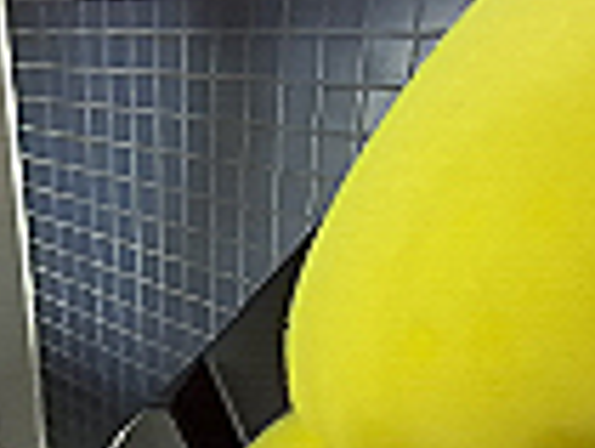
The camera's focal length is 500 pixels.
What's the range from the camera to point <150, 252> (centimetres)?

77.4 centimetres

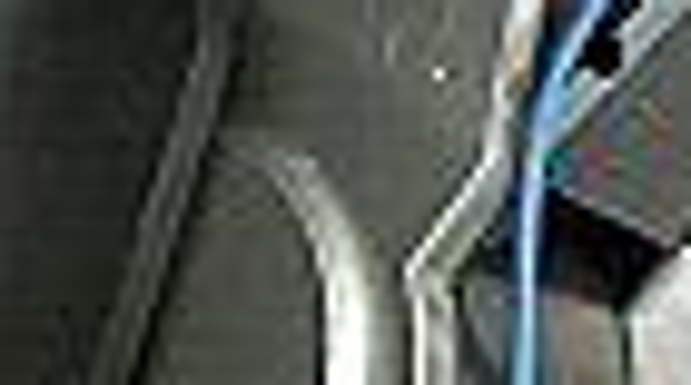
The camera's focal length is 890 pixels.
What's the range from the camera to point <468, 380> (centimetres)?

18.6 centimetres

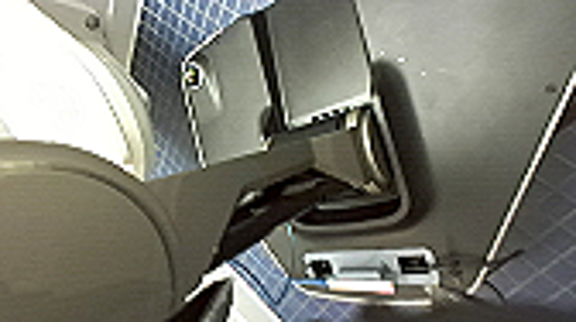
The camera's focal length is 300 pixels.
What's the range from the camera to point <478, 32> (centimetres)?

34.4 centimetres

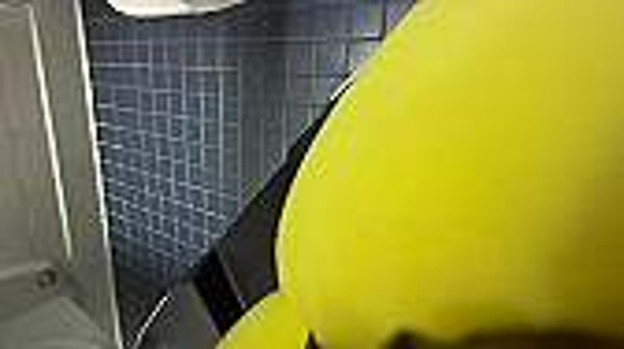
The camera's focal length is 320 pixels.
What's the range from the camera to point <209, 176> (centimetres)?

71.6 centimetres

